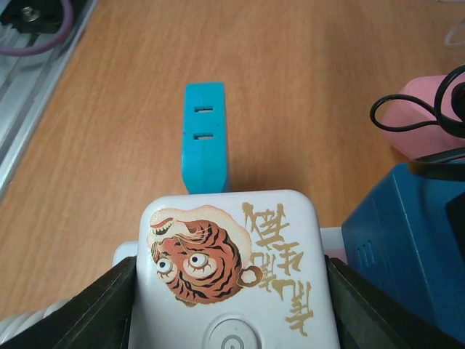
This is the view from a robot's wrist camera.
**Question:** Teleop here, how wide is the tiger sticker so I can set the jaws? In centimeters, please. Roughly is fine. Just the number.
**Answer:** 3

